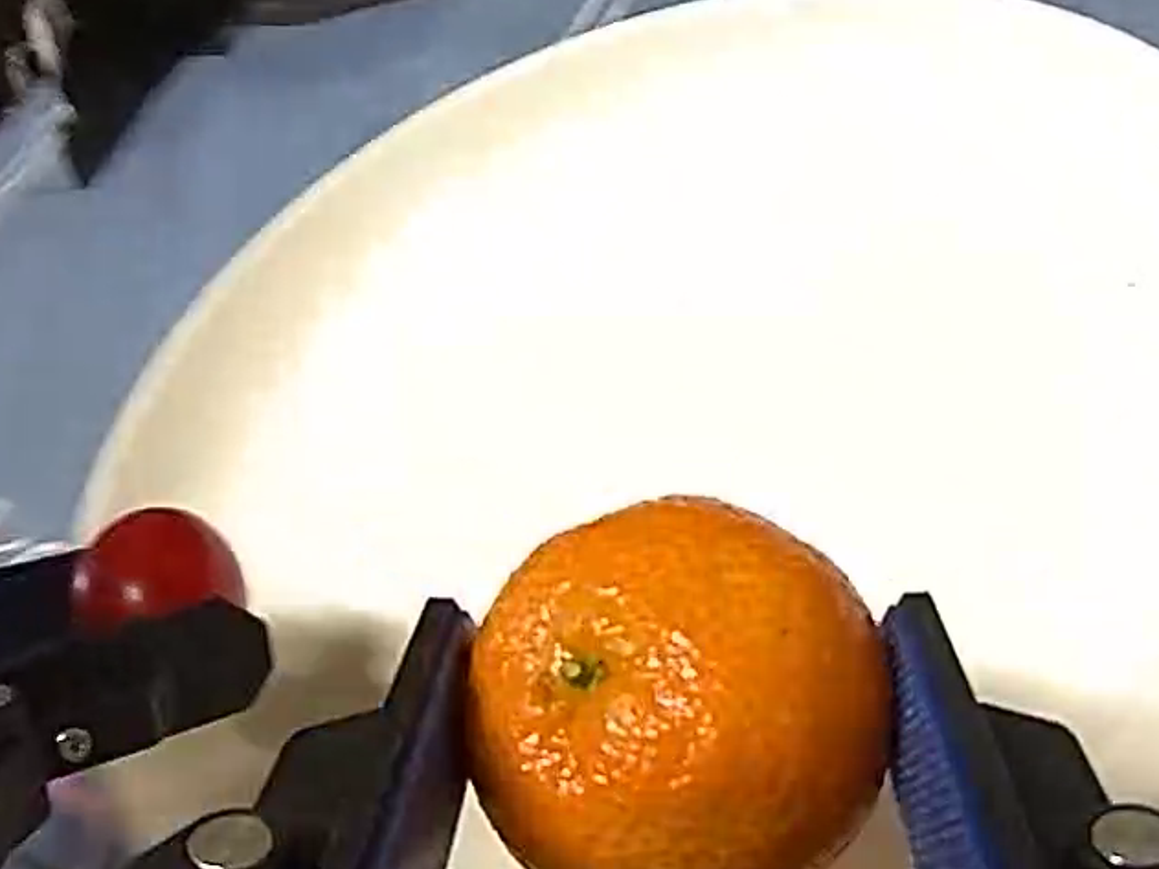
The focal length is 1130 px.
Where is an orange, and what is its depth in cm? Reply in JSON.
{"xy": [676, 678], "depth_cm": 10.0}
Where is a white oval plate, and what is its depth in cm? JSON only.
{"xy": [941, 280], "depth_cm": 23.0}
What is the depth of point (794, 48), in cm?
27.5
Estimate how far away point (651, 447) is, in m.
0.226
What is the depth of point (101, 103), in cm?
45.1
